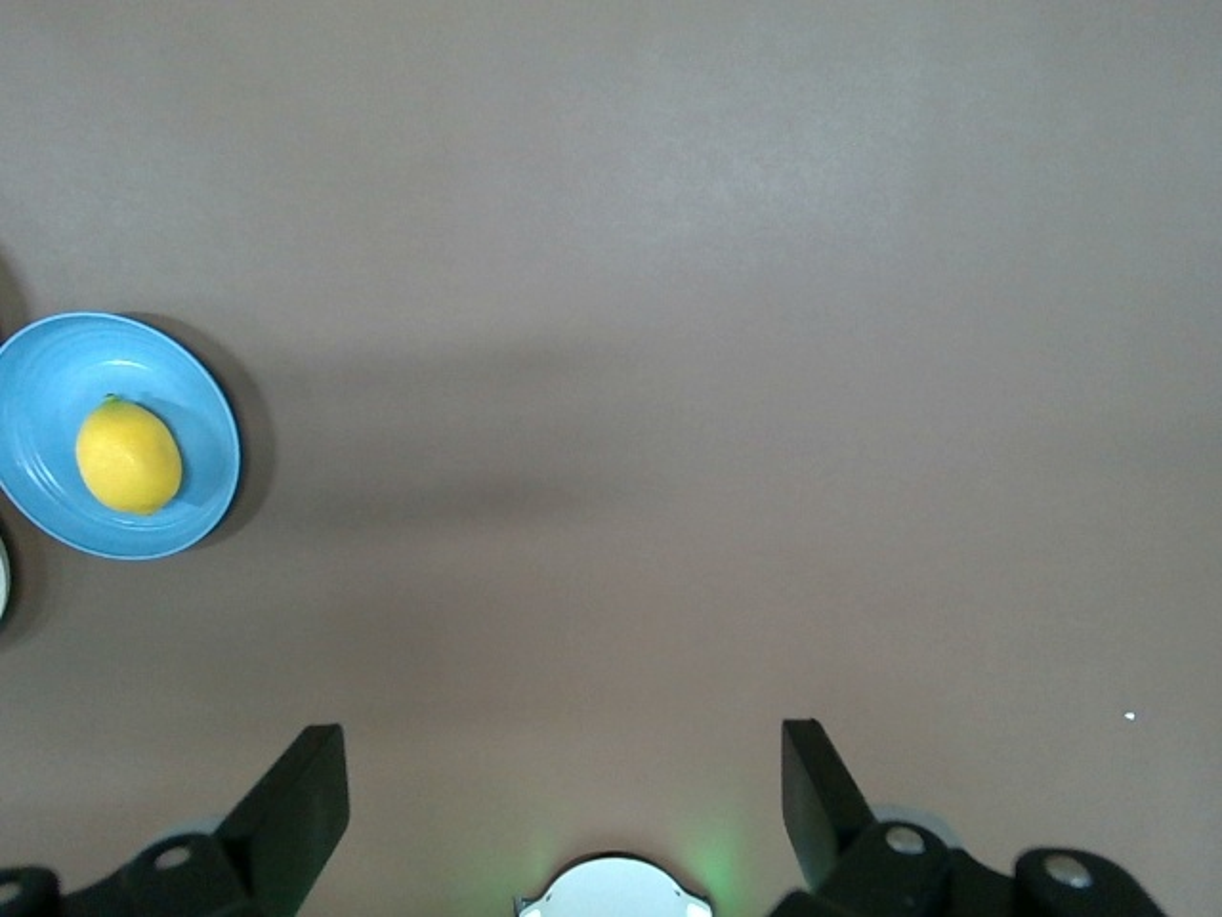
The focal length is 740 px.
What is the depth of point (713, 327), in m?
0.568
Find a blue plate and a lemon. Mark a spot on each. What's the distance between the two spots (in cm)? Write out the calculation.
Blue plate: at (113, 354), depth ~ 56.4 cm
Lemon: at (128, 459), depth ~ 53.6 cm
Gap in the image plane ~ 8.7 cm
Depth gap = 56.4 - 53.6 = 2.8 cm
Distance = sqrt(gap in the image plane**2 + depth gap**2) = sqrt(8.7**2 + 2.8**2) = 9.1 cm
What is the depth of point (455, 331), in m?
0.569
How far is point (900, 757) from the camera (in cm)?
67.5
